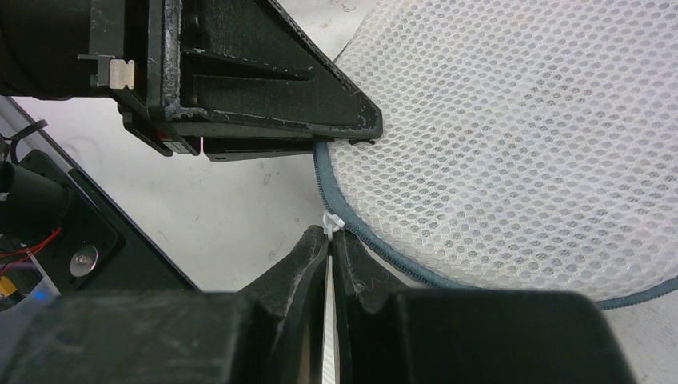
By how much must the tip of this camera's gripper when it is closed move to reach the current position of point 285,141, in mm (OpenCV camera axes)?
(-20, -42, 12)

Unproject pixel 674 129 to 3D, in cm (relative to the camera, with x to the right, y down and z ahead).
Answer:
(11.3, -2.1, 11.5)

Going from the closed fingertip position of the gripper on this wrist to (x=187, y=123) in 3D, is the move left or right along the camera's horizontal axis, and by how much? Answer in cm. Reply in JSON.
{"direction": "left", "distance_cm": 4.7}

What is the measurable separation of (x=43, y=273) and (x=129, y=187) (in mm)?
112

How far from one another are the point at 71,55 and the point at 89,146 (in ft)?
1.096

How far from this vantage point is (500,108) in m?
0.139

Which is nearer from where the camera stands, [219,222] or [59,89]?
[59,89]

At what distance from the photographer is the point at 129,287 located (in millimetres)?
305

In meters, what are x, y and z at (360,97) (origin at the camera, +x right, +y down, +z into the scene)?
(0.010, -0.039, 0.143)

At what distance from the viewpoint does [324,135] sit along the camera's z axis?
14.0 cm

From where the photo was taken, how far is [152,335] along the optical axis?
0.102ft

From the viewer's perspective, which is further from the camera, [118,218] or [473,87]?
[118,218]

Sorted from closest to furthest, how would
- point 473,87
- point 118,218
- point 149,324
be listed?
point 149,324 → point 473,87 → point 118,218

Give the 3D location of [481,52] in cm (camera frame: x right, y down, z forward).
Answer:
(6.3, -6.0, 14.9)

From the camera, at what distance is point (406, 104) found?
5.73 inches

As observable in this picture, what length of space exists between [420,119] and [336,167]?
40 millimetres

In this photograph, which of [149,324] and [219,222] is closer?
[149,324]

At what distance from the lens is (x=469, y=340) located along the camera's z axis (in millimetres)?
31

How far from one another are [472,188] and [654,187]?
5.5 centimetres

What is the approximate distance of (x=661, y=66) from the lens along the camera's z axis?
124 millimetres

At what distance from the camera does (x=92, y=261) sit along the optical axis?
320 mm

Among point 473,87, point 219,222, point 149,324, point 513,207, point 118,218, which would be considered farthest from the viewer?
point 118,218

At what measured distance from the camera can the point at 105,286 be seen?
31.2cm

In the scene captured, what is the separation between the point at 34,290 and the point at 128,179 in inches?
5.24

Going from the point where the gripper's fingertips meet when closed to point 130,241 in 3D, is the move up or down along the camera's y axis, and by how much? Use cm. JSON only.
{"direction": "down", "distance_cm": 2.9}

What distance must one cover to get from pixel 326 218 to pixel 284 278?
0.048 meters

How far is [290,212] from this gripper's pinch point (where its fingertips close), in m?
0.154
